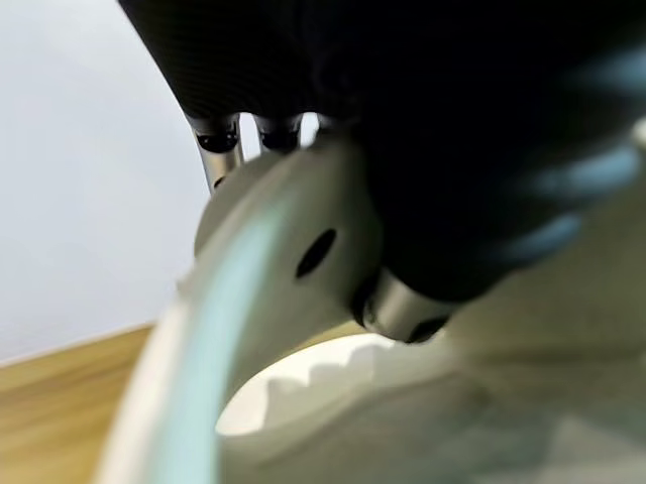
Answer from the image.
Q1. Please report the distance between the lens and the spot at 620,252. Answer in millimeters. Return JSON.
A1. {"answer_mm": 81}

Q2. Is the spot at 629,363 nearer to the camera than the spot at 36,410, or the other way round? Return JSON.
A2. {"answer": "spot at 629,363"}

Q3. Note to self: check how much farther the spot at 42,371 is from the camera than the spot at 215,198. Answer in millimeters. Return JSON.
A3. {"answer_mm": 67}

